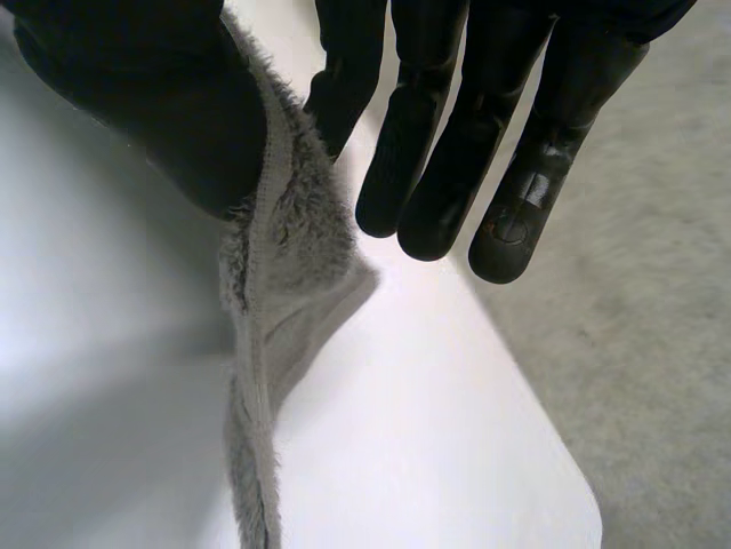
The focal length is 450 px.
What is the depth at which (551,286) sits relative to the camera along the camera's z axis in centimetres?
64.0

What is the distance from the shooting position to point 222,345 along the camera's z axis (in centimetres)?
30.1

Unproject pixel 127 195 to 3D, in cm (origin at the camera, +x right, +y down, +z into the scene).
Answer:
(-16.0, -5.2, 30.5)

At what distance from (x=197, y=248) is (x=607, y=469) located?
2.083ft

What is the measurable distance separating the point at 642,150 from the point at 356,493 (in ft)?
1.727

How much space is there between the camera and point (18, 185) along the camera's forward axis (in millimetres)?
255

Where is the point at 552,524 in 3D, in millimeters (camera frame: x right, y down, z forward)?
(221, 294, 517)

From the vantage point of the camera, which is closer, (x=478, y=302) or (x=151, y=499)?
(x=151, y=499)

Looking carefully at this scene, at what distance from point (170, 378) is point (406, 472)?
222mm

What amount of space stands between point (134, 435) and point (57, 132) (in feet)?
0.660

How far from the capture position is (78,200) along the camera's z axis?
0.912 ft

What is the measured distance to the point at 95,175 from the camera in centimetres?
29.5

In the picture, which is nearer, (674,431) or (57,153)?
(57,153)

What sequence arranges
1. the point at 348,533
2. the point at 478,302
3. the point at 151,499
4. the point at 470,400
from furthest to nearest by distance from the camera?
1. the point at 478,302
2. the point at 470,400
3. the point at 348,533
4. the point at 151,499

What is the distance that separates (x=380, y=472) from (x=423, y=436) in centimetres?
7.1

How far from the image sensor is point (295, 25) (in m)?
0.737

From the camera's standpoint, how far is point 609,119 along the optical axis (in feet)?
1.880

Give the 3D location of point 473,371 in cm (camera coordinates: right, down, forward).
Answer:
(14.0, 12.5, 56.2)

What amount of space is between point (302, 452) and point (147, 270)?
0.526ft

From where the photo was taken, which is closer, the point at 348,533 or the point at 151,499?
the point at 151,499

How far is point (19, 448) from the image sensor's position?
206mm

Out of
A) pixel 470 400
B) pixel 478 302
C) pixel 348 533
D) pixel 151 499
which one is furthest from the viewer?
pixel 478 302

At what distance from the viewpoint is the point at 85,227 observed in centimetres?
27.2
